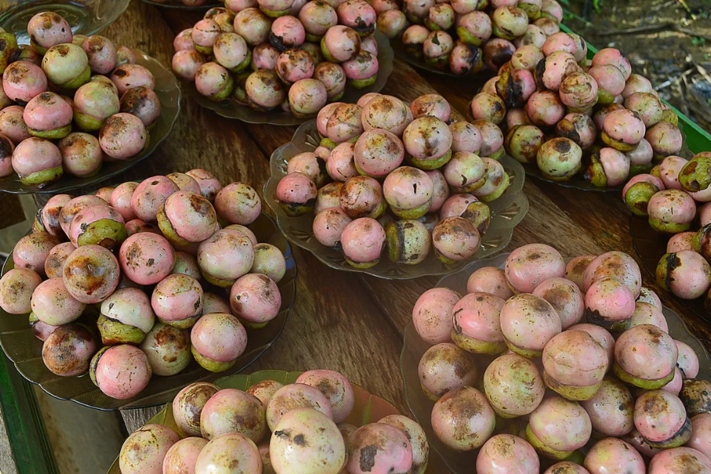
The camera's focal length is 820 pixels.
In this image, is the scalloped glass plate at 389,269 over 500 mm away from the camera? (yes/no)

yes

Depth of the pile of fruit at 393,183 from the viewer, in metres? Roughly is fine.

0.65 m

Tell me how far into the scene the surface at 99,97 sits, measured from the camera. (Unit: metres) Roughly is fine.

0.71 m

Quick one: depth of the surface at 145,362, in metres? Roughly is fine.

0.58 m

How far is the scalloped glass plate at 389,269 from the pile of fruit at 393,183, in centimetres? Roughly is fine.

7 cm

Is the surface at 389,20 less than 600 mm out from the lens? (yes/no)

no

